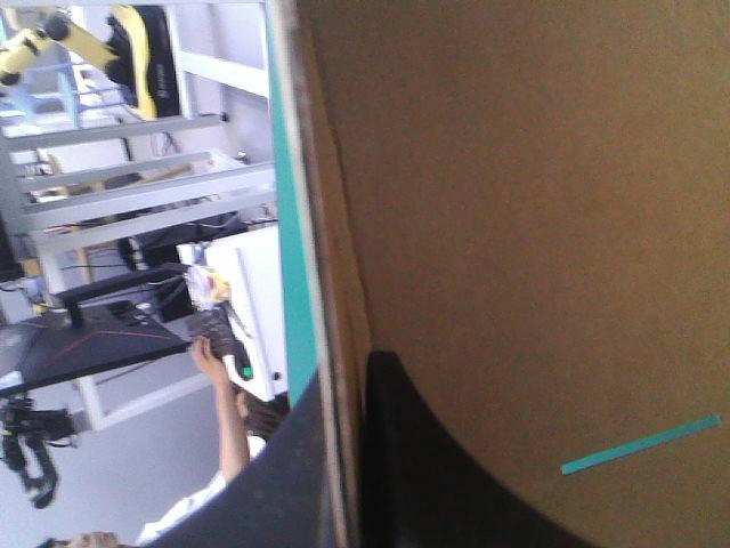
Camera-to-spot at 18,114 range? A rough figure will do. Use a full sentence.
The camera is separated from the spot at 18,114 by 3.0 m.
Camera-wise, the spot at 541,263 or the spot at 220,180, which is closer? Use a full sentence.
Of the two, the spot at 541,263 and the spot at 220,180, the one nearest the camera is the spot at 541,263.
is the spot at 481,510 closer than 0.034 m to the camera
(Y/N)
N.
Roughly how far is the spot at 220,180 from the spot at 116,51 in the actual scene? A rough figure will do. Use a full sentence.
Measured in 3D, the distance from the spot at 220,180 to the spot at 116,51 is 1.5 m.
